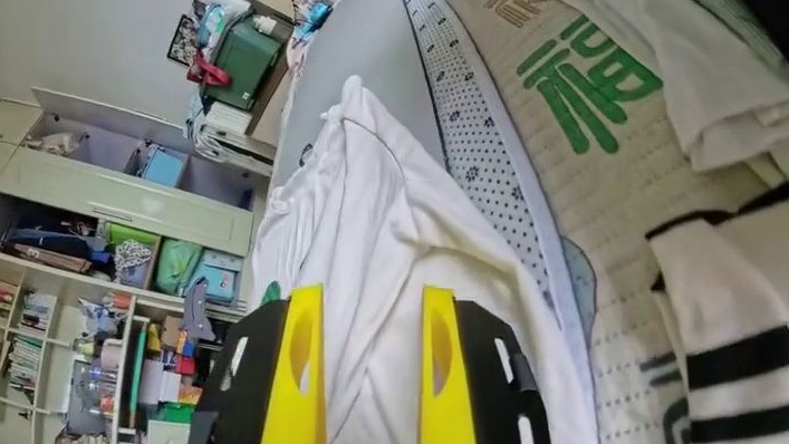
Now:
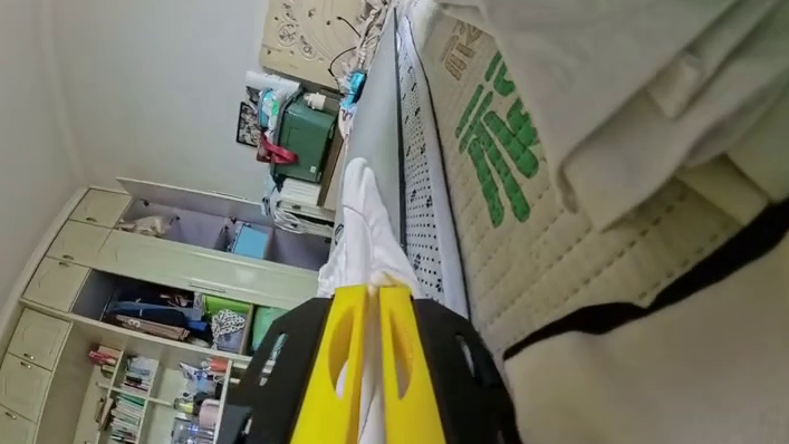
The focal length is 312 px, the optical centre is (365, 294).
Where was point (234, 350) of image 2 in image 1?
[139, 285]
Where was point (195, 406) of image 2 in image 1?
[96, 347]
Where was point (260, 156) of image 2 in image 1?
[191, 75]
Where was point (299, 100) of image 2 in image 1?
[247, 21]
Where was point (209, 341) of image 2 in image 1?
[111, 275]
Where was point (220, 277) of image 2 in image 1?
[127, 203]
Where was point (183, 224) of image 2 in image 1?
[92, 143]
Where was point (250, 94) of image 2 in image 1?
[195, 7]
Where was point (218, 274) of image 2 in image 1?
[125, 201]
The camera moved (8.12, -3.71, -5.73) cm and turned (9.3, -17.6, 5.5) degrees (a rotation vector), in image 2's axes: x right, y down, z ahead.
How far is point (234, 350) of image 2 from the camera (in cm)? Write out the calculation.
In image 1: (139, 285)
Lens distortion: too large to triangulate
Depth: about 263.4 cm
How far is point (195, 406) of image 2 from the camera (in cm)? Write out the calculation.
In image 1: (96, 347)
Lens distortion: too large to triangulate
Depth: about 251.8 cm
